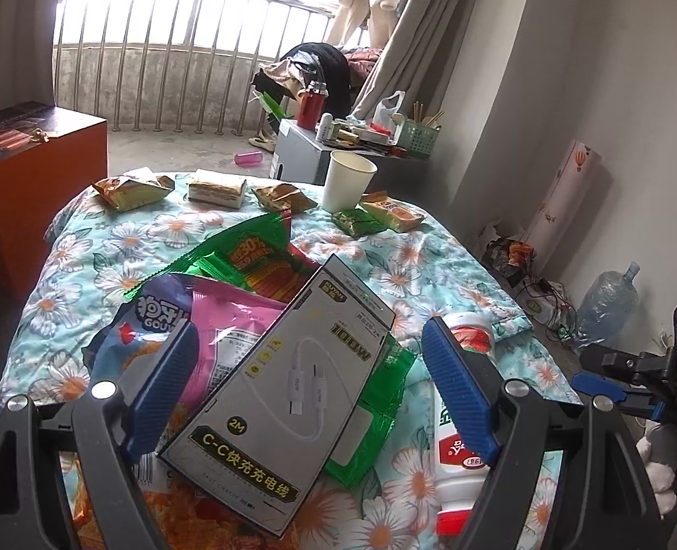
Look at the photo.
Which is farther from the spot the photo was taken from, the paper cup seen at (349, 180) or the floral quilt seen at (104, 272)?
the paper cup
Which would the camera see as farther away: the spot at pixel (97, 242) or the spot at pixel (247, 116)?
the spot at pixel (247, 116)
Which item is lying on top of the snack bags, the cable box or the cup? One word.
Box
does the cluttered grey cabinet seen at (305, 152) exceed 80 cm in distance from the camera
Return a boolean.
true
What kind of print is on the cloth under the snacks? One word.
Floral
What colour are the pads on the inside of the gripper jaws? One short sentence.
The gripper pads are blue.
What is the distance between the paper cup seen at (349, 180) and the spot at pixel (204, 421), measured point to point? A rough figure will do.
39 cm
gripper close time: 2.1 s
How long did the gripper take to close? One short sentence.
The gripper took 2.1 s to close.
